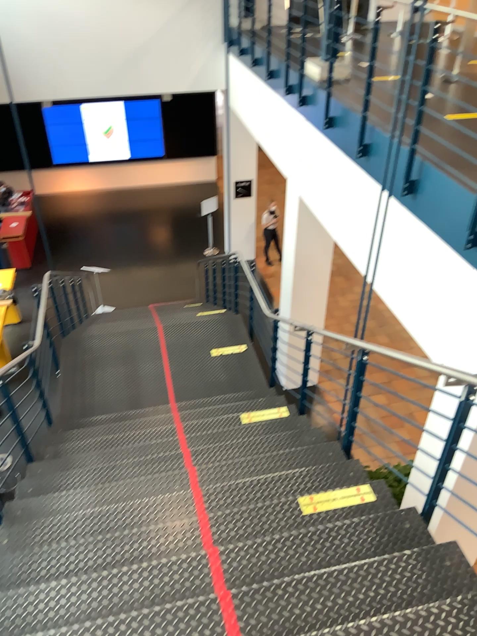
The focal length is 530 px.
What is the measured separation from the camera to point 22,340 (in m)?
3.84

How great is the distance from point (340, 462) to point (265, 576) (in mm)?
1243

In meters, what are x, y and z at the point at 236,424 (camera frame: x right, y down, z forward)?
(-0.01, 0.92, 4.24)

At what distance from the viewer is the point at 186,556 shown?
7.95ft

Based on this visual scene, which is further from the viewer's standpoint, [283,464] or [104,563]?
[283,464]

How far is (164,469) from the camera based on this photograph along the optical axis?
3.50 metres

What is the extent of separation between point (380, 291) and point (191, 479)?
2931 millimetres

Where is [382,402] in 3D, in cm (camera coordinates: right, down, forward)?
(82, 52, 298)

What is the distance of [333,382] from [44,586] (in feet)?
8.04

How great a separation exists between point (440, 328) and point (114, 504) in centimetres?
260

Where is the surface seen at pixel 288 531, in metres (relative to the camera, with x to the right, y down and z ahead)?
(0.24, 1.06, 2.53)

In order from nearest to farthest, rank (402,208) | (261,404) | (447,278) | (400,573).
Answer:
(400,573)
(447,278)
(402,208)
(261,404)

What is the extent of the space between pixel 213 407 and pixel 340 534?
2519mm

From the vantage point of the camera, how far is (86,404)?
496 centimetres

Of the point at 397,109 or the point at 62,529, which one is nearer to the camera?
the point at 397,109

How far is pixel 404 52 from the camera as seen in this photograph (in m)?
2.40

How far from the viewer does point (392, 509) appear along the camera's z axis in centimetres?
263

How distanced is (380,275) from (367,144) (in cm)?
117

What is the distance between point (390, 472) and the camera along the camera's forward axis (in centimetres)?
287

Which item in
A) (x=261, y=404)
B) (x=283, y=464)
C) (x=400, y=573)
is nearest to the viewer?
(x=400, y=573)

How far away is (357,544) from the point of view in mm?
2375

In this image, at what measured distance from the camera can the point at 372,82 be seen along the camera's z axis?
440 cm
